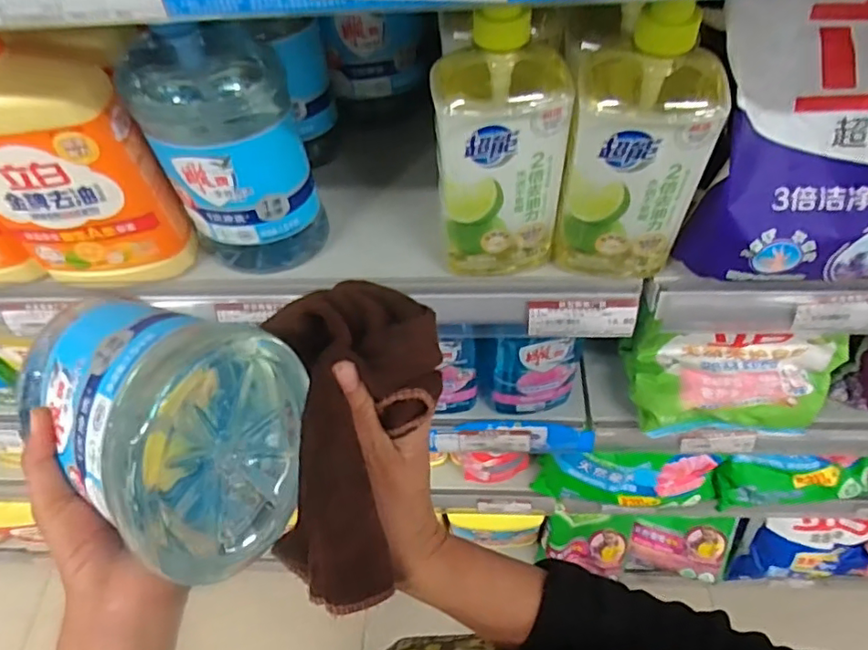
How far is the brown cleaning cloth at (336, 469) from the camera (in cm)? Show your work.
Edge pixels: (348, 280), (363, 610)
Physical span ≈ 17.0 cm
Apparent span = √((363 - 348)² + (610 - 280)²) = 330 px
Focal length ≈ 590 px
Depth = focal length × physical span / apparent span = 590 × 17.0 / 330 = 30.4 cm
